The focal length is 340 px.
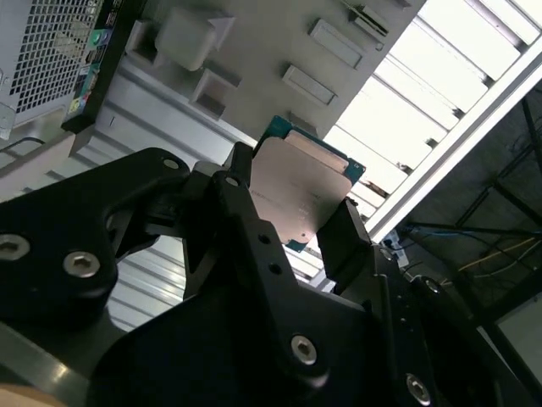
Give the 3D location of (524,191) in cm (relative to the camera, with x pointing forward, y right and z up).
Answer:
(128.8, 99.1, 4.1)

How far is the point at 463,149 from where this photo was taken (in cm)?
37.7

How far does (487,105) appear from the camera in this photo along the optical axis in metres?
0.354

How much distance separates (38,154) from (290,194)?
0.241 m

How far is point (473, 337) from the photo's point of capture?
9.3cm

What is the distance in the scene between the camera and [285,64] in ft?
1.094

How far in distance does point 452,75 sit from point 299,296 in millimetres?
358

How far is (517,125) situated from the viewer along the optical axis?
3.882ft

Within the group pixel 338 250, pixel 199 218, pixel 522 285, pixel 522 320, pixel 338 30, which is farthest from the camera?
pixel 522 285

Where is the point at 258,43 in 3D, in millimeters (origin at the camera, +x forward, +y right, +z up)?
(324, -11, 154)

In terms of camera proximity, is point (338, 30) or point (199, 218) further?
point (338, 30)

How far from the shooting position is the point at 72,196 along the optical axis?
0.246 feet

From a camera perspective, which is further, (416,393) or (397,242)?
(397,242)

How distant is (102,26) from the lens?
0.947 ft

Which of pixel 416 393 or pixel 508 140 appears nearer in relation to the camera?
pixel 416 393

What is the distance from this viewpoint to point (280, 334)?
0.061 meters

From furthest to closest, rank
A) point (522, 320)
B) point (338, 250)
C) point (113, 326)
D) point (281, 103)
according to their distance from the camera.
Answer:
point (522, 320) → point (281, 103) → point (338, 250) → point (113, 326)

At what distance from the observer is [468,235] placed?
54.00 inches

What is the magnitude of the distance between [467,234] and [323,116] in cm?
127.0

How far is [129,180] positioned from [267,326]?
5.5cm

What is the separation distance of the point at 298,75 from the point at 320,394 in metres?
0.311

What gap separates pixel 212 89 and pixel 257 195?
0.237 meters

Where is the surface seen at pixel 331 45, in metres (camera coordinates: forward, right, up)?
(0.313, 0.058, 0.147)
